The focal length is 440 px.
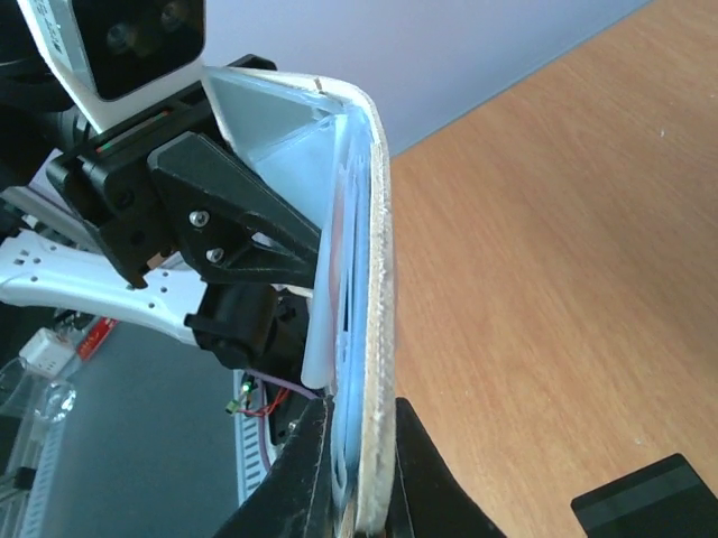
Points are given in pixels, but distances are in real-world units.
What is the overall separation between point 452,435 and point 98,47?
1.258ft

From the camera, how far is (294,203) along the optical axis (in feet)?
0.487

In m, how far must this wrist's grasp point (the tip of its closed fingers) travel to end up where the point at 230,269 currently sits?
0.102

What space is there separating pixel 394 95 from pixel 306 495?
658 millimetres

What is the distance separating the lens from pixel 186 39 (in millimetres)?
140

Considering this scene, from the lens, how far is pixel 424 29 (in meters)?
0.589

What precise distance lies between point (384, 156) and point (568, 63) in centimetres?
59.9

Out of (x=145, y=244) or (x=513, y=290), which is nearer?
(x=145, y=244)

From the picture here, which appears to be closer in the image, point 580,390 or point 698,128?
point 580,390

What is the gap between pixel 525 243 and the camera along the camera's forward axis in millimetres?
463

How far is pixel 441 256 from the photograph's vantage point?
509 mm

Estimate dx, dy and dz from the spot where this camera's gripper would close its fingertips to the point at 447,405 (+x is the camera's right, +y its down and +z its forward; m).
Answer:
(0.085, 0.098, 0.319)

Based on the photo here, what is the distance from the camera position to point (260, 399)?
504mm

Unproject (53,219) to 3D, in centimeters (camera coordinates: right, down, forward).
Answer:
(-44.7, -6.9, 64.5)

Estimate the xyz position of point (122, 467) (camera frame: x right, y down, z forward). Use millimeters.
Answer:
(-306, 266, 574)

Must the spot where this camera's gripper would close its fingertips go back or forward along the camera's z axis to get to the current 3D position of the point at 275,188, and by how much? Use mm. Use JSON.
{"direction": "forward", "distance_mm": 56}

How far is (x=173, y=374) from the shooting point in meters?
0.624

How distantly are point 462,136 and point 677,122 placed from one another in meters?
0.240

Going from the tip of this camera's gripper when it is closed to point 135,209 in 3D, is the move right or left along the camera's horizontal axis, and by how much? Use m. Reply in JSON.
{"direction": "left", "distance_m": 0.081}

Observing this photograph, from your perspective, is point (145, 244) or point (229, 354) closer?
point (145, 244)

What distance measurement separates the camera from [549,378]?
1.254 ft

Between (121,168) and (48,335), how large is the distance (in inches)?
30.45

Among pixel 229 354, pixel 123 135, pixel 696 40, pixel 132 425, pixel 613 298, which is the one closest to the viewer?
pixel 123 135

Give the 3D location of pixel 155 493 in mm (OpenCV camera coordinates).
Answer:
(-240, 273, 523)

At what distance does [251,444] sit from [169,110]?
16.73 inches

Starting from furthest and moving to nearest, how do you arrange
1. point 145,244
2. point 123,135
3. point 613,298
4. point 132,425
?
point 132,425 → point 613,298 → point 145,244 → point 123,135

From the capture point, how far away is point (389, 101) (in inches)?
25.72
